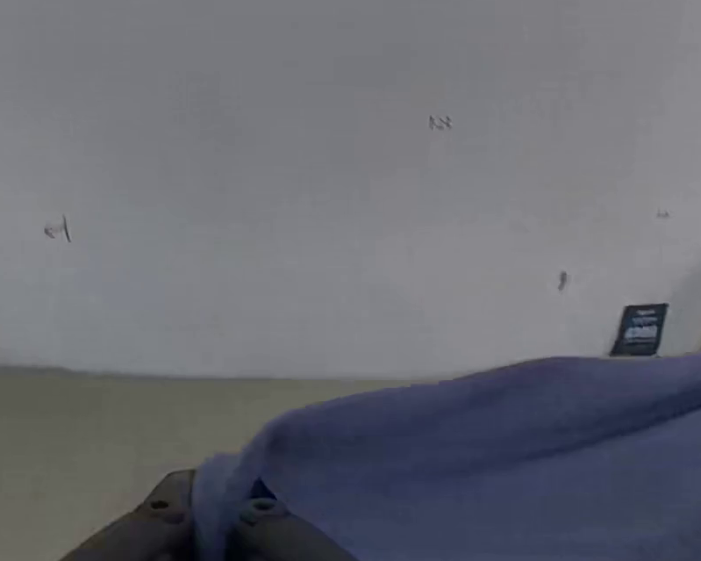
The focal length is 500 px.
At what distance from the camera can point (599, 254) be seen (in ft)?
3.33

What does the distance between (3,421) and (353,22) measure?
84.9cm

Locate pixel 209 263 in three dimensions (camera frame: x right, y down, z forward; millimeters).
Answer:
(-237, -28, 816)

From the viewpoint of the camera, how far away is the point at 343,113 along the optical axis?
0.77m

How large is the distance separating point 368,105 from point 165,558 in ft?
2.54

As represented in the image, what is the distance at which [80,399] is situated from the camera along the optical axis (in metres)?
0.74

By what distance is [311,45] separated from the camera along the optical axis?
713 mm

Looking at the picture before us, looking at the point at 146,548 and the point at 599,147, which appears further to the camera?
the point at 599,147

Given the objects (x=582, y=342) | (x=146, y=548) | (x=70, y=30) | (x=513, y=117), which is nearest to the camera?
(x=146, y=548)

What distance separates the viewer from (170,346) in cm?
86.1

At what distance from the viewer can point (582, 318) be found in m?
1.07

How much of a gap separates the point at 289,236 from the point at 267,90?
244 mm

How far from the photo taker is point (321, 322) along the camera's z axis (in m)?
0.91

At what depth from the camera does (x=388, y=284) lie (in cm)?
91.1

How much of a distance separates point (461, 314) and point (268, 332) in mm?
378

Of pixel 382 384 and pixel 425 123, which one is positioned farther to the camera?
pixel 382 384

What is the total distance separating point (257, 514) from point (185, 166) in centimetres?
72.9

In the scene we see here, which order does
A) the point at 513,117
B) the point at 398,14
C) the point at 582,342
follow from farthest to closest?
the point at 582,342 > the point at 513,117 > the point at 398,14

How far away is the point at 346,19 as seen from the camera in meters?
0.71

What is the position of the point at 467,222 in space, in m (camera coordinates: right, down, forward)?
(0.215, -0.103, 0.901)

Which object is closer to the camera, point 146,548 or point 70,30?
point 146,548

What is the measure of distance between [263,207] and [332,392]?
1.146ft

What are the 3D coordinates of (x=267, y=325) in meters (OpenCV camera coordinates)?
(-0.149, 0.081, 0.888)
